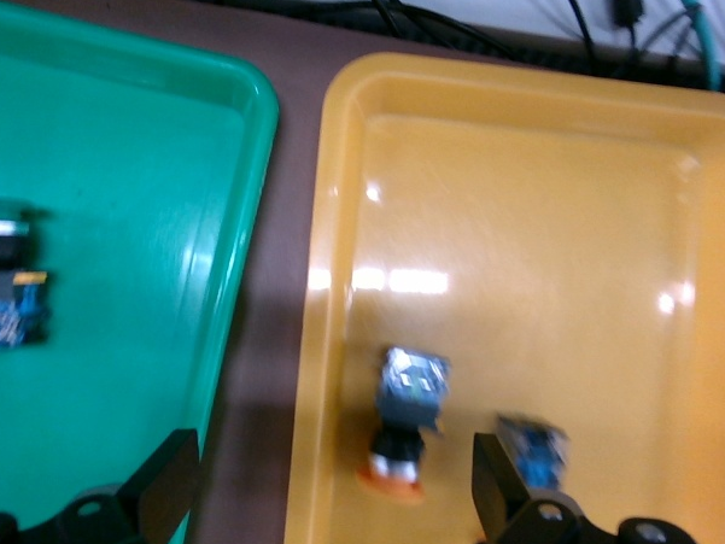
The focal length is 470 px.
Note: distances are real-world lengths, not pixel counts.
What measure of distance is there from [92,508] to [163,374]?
175mm

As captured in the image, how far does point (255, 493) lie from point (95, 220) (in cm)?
18.5

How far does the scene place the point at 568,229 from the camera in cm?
29.1

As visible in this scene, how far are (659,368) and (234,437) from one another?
0.267 meters

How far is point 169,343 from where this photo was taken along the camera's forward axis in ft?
0.895

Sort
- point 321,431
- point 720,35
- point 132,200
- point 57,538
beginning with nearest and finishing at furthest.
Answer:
point 57,538, point 321,431, point 132,200, point 720,35

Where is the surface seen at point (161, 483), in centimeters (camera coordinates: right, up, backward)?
(-5.3, -5.6, -12.3)

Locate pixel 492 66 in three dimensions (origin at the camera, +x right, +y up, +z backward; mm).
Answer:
(73, 115, -261)

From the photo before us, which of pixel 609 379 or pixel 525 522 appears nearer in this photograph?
pixel 525 522

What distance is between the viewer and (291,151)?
0.930 ft

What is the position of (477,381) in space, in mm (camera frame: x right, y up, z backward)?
(70, -67, -284)

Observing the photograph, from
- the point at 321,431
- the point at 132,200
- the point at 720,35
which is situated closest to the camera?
the point at 321,431

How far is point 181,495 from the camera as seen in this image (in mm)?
137

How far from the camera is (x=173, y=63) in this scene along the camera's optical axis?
0.259 metres

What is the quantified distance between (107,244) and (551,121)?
275mm

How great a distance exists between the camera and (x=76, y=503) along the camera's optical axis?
10.7 cm

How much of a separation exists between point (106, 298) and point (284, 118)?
149 millimetres

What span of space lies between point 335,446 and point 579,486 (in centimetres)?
15.4

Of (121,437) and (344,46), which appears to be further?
(344,46)

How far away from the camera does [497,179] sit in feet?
0.952

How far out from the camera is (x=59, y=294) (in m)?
0.271

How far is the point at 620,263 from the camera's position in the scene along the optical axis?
0.292 m
